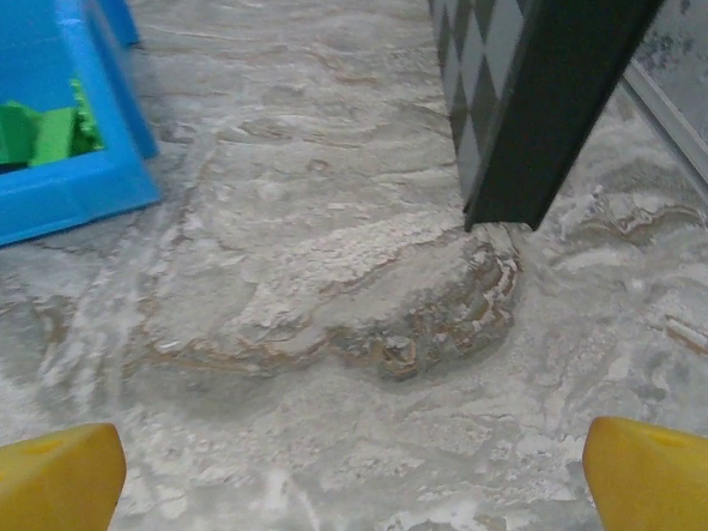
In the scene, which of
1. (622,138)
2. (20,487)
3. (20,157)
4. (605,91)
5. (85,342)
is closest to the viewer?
(20,487)

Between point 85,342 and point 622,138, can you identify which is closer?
point 85,342

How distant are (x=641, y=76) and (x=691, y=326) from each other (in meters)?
0.24

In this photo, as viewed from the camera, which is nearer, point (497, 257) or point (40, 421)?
point (40, 421)

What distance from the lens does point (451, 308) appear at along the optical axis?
0.25m

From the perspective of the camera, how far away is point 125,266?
270 millimetres

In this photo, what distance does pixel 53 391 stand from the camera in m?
0.23

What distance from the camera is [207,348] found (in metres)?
0.24

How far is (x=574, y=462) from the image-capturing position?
21.2 cm

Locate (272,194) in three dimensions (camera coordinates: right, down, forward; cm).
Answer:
(-5.2, -4.5, 29.7)

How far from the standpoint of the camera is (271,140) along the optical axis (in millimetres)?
322

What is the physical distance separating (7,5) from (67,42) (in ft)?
0.66

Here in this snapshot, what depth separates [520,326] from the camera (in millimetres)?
247

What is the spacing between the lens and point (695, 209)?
28.7 cm

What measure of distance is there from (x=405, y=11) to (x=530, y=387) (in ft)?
1.09

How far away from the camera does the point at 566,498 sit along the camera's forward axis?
20.4cm

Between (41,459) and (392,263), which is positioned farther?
(392,263)

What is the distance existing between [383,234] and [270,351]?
0.10 meters

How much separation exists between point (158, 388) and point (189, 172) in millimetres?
145

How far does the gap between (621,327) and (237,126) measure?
272mm

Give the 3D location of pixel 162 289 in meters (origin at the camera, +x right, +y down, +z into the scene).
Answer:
(-0.108, 0.014, 0.262)

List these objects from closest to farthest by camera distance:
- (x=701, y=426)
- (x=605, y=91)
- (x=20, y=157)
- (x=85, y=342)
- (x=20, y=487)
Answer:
(x=20, y=487), (x=605, y=91), (x=701, y=426), (x=85, y=342), (x=20, y=157)

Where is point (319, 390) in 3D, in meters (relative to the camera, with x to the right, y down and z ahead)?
(-0.017, 0.062, 0.231)
